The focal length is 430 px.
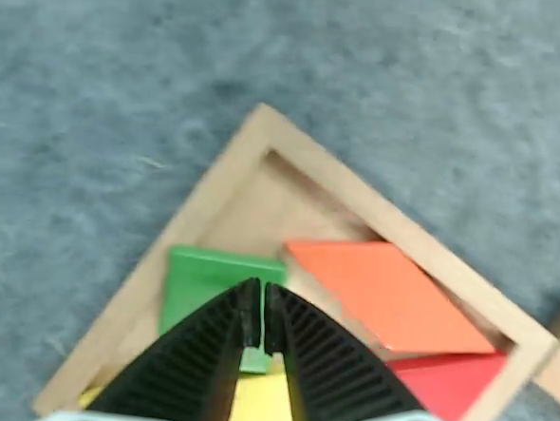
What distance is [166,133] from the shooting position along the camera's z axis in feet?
0.46

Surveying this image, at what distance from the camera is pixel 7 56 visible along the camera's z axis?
13.7 cm

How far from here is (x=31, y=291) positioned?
0.14 metres

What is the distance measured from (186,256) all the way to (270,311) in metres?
0.03

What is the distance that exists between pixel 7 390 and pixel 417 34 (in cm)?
17.8

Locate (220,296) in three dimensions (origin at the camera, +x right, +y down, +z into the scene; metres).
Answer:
(-0.015, 0.022, 0.112)

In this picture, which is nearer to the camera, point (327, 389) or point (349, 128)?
point (327, 389)

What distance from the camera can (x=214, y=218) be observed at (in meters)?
0.14

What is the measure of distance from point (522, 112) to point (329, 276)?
0.278ft

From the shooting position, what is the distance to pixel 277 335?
11.0cm

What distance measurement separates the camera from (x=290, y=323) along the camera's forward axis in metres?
0.11

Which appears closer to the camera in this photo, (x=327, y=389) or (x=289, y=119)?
(x=327, y=389)

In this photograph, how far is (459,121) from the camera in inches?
5.56

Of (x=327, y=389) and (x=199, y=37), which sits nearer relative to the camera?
(x=327, y=389)

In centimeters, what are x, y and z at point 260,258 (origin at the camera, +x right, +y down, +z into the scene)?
(-0.6, 1.5, 13.7)

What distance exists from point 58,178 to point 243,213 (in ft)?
0.20

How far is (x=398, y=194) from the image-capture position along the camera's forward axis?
14.2 centimetres
